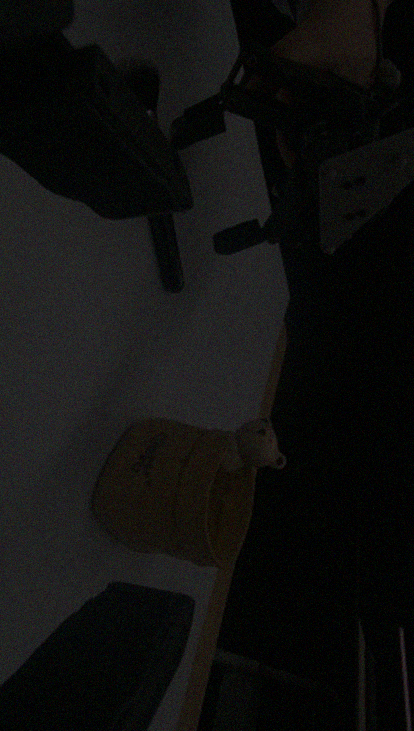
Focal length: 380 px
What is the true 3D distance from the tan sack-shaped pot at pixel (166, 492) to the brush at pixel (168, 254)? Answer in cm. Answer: 18.3 centimetres
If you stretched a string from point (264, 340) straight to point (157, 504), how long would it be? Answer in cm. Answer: 40.1 centimetres
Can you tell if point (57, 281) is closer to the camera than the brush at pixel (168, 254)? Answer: Yes
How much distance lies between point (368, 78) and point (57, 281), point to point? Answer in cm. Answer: 23.6 centimetres
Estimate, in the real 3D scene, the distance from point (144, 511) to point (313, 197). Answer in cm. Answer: 23.1 centimetres
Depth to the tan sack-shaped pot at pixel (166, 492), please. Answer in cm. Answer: 20.4 centimetres
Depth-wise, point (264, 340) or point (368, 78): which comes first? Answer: Point (368, 78)
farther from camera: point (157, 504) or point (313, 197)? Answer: Point (313, 197)
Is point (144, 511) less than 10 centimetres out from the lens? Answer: No
